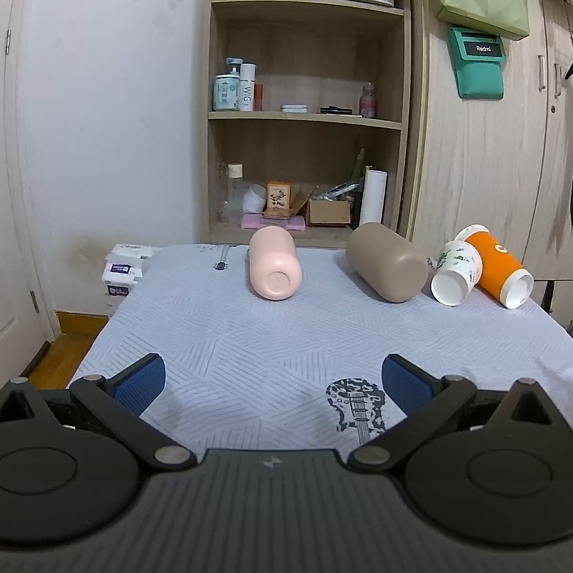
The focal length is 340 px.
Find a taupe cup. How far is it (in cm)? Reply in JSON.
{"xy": [385, 268], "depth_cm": 38.5}
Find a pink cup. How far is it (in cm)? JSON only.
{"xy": [274, 263], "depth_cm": 37.9}
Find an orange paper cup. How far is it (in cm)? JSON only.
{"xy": [498, 265], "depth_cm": 40.7}
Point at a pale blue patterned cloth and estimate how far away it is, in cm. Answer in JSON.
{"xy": [265, 343], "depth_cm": 32.6}
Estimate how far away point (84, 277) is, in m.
1.305
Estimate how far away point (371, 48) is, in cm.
83.1
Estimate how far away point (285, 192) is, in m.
0.979
